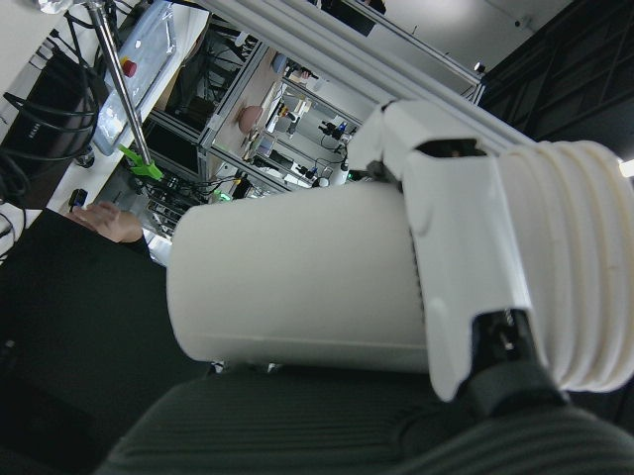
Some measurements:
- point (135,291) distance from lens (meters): 0.626
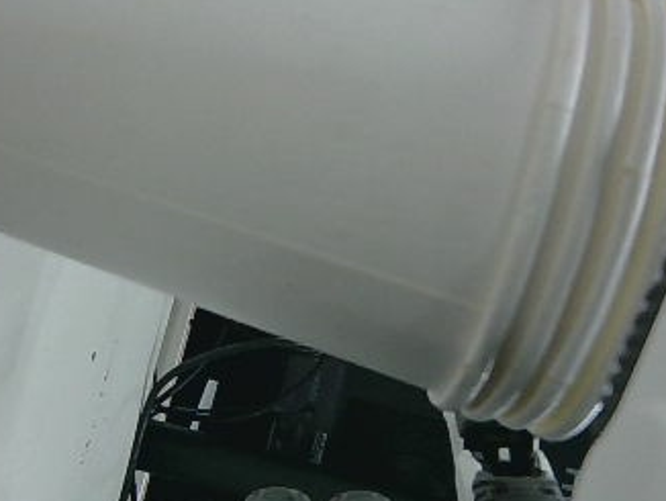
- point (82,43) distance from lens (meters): 0.136
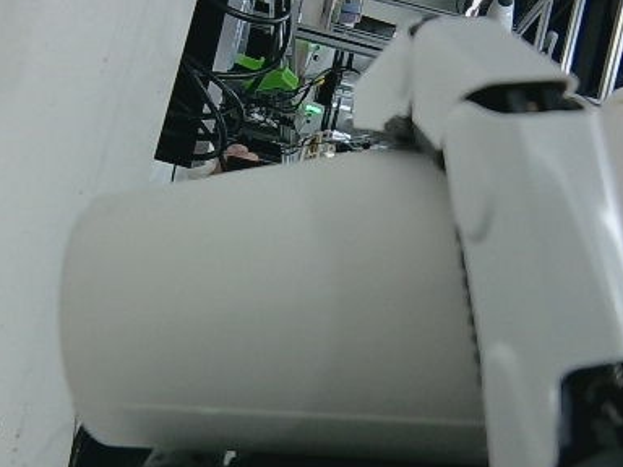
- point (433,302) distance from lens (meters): 0.104
